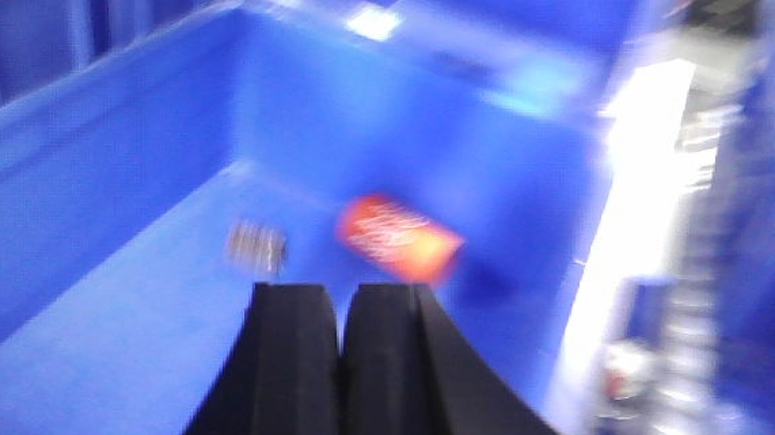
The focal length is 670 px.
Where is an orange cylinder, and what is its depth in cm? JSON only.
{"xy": [409, 244], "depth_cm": 53.5}
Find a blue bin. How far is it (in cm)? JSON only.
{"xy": [76, 302], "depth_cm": 45.3}
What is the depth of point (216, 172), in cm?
58.3
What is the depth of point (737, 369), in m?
0.481
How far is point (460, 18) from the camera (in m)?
0.901
